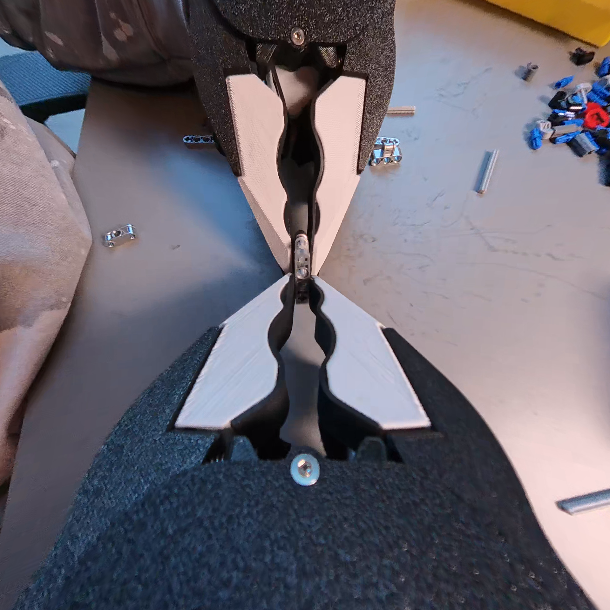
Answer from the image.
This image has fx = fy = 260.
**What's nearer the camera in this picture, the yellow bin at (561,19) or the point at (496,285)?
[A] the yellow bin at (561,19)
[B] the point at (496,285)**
[B] the point at (496,285)

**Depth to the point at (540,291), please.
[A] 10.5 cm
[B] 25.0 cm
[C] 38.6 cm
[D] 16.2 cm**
[D] 16.2 cm

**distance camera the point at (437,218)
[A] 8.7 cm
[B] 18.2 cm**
[B] 18.2 cm

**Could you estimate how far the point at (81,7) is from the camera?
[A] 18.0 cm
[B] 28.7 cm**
[A] 18.0 cm

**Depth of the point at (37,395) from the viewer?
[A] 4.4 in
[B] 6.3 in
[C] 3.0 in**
[B] 6.3 in

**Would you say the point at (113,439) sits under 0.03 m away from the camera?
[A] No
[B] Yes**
[A] No

